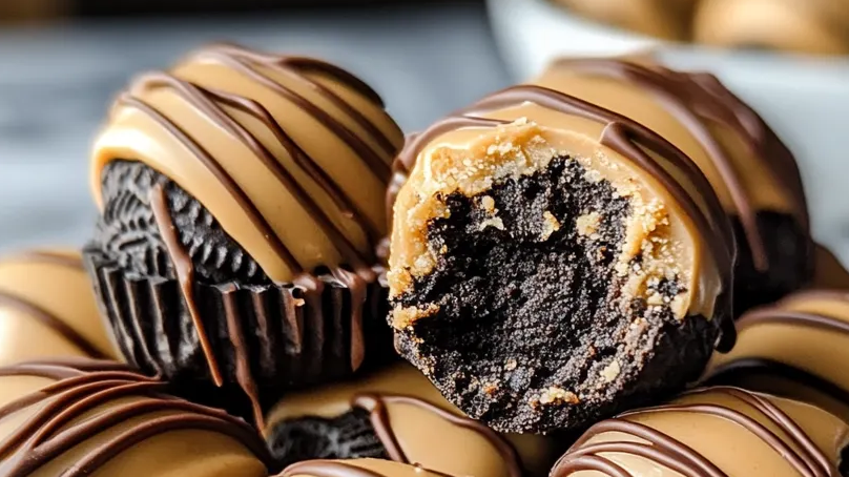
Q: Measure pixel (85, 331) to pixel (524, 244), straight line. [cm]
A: about 5.9 cm
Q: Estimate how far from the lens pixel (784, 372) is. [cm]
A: about 27.0 cm
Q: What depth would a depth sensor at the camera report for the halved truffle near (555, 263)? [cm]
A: about 26.0 cm
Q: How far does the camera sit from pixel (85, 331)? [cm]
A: about 28.2 cm
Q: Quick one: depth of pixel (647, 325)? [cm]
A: about 25.4 cm
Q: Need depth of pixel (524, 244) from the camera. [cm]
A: about 26.0 cm
